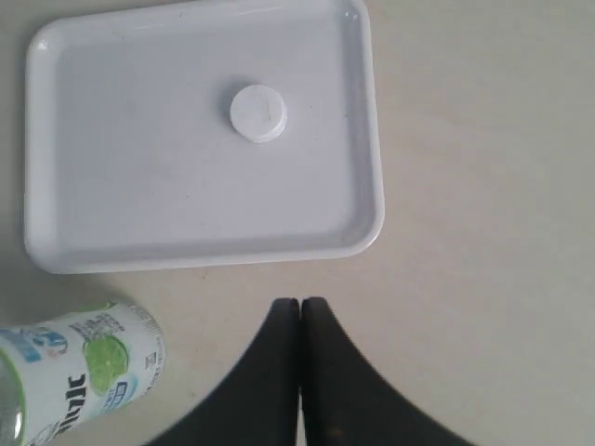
In this image, the depth of the tray is roughly 34.4 cm.
The white bottle cap measures 4.2 cm across.
The white bottle cap lies at roughly 32.5 cm from the camera.
The actual distance between the tray @ (139, 186) and the white bottle cap @ (257, 112) is close to 10.4 cm.
